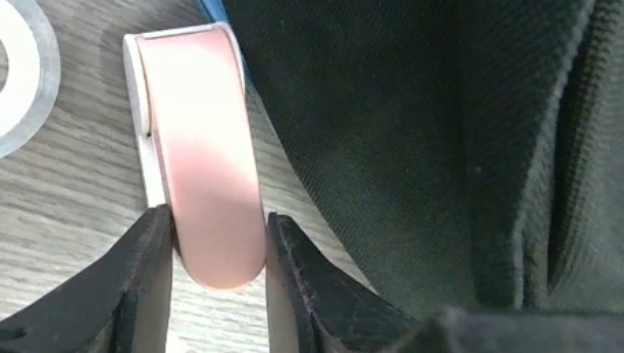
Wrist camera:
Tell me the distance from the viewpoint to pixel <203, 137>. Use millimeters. Approx. 137 millimeters
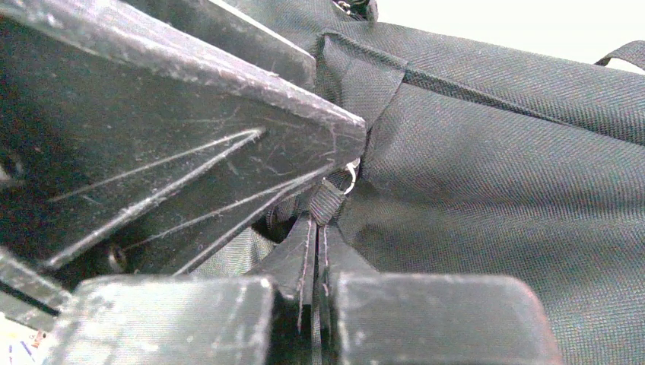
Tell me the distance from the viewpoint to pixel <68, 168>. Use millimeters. Approx. 61 millimeters
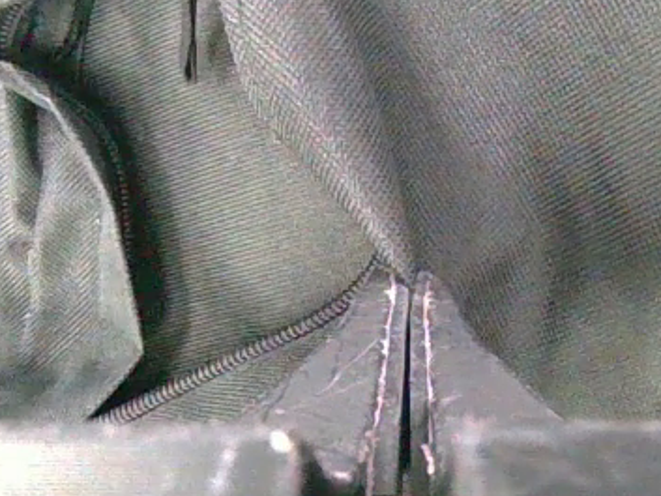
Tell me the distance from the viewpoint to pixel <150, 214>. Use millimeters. Approx. 200 millimeters
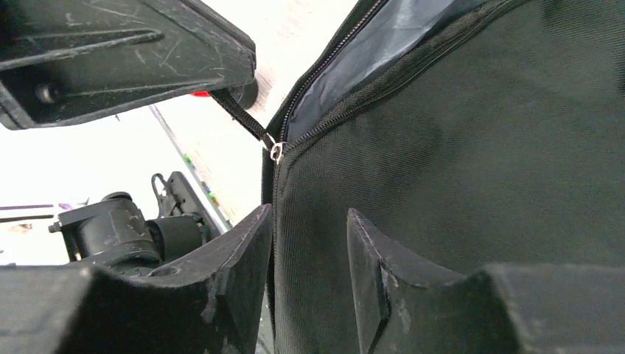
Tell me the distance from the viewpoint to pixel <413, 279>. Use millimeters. Approx. 66 millimeters
